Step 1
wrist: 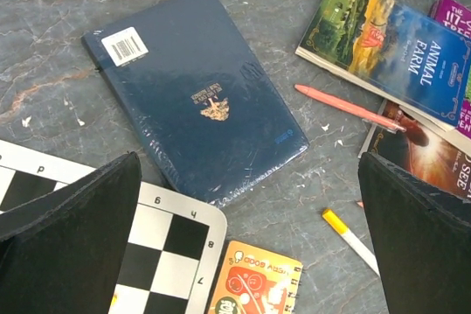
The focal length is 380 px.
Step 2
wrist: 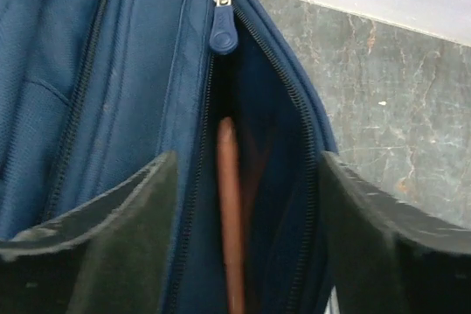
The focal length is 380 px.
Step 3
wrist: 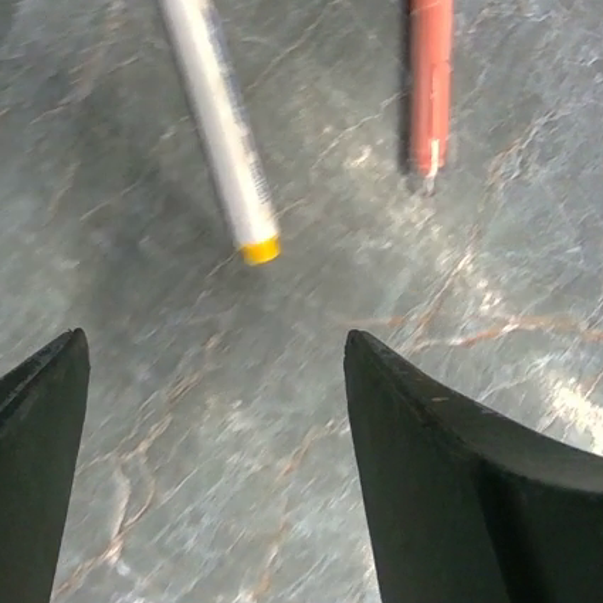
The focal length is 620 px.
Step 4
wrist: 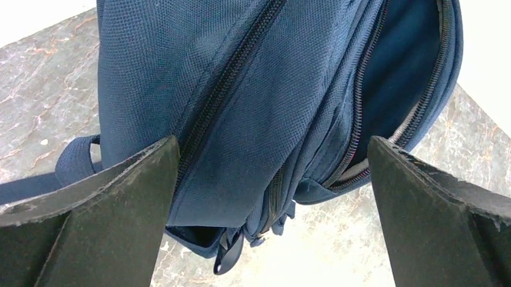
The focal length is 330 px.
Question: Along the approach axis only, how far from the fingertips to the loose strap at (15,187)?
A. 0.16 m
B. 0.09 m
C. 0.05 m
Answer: B. 0.09 m

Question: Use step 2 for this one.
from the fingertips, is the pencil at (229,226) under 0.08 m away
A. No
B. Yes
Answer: B. Yes

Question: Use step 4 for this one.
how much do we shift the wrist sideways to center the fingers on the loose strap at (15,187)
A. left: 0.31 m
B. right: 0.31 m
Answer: A. left: 0.31 m

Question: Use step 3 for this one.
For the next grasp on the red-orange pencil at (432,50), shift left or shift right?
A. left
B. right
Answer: B. right

